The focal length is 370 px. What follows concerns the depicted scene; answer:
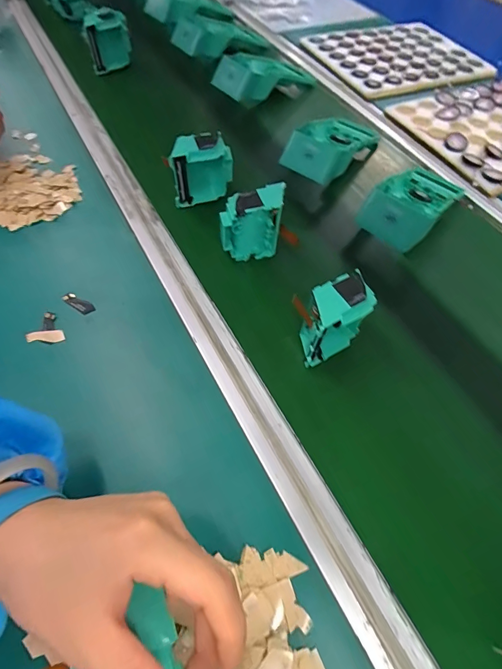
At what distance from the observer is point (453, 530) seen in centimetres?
40.5

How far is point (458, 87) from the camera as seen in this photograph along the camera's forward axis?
0.664 meters

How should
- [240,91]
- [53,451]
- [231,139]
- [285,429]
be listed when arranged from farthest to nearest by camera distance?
[231,139]
[240,91]
[285,429]
[53,451]

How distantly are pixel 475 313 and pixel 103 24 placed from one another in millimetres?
752

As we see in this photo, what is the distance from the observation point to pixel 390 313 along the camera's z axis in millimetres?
408

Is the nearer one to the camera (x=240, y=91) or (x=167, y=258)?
(x=167, y=258)

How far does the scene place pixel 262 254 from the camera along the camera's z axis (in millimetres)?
446

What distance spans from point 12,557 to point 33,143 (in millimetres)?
578

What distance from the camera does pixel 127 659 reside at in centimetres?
14.0

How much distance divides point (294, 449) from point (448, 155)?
1.685ft

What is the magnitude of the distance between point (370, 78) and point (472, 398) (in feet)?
1.997

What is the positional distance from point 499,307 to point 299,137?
329 millimetres

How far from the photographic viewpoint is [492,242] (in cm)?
42.7

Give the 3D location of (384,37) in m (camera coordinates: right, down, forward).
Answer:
(0.288, -0.639, 0.787)

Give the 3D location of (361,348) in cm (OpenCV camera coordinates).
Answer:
(12.8, 1.6, 42.4)

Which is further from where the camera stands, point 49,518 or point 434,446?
point 434,446

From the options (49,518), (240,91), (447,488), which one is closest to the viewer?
(49,518)

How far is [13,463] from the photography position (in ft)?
0.681

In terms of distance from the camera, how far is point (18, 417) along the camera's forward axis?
241 millimetres

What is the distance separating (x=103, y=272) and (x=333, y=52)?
662 mm

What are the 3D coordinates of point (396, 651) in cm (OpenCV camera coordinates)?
(10.0, 21.9, 25.2)

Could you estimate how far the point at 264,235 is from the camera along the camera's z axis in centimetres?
42.3
